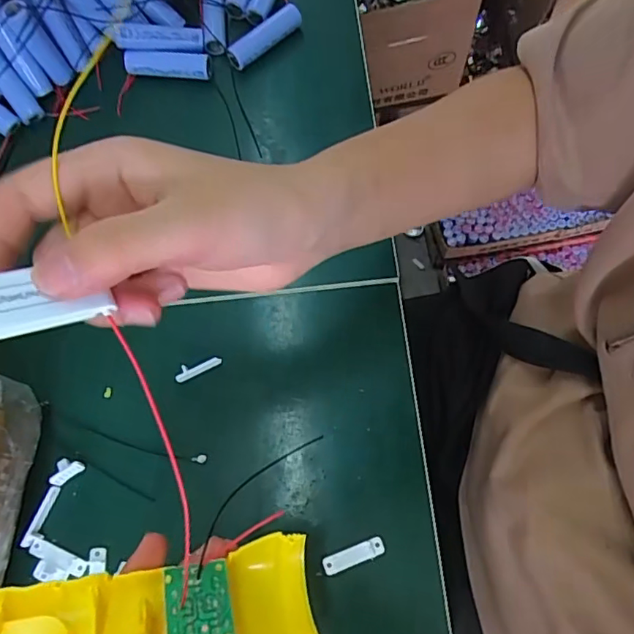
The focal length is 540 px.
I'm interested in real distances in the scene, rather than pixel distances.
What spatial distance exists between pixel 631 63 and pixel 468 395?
0.266m

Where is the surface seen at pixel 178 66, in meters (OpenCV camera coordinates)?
(-0.107, -0.194, 0.417)

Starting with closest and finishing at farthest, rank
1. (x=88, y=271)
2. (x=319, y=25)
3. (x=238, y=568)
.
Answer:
(x=88, y=271)
(x=238, y=568)
(x=319, y=25)

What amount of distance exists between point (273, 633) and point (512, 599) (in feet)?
0.687

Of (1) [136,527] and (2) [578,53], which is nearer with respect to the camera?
(2) [578,53]

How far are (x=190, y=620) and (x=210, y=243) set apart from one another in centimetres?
14.8

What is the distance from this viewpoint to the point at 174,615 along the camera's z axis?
213 millimetres

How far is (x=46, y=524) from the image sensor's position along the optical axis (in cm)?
33.2

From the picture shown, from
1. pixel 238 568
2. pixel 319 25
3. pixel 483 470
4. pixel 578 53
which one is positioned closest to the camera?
pixel 238 568

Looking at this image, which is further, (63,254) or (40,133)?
(40,133)

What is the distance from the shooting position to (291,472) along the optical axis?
34.1cm

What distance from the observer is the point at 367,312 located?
36.9cm

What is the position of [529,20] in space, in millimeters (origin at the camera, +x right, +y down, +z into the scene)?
(436, -606, 1103)

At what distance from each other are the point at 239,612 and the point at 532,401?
0.779 feet

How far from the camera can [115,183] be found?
190mm

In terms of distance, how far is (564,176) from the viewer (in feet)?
0.967

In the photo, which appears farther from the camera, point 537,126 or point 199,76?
point 199,76

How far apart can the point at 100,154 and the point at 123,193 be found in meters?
0.015

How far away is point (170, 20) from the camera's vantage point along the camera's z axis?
417 millimetres

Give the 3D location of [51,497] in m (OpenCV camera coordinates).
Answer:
(-0.165, 0.112, 0.335)

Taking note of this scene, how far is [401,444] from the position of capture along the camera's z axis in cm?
34.6

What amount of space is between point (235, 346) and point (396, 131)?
17.3 centimetres

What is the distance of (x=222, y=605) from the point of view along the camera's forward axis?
0.220 m
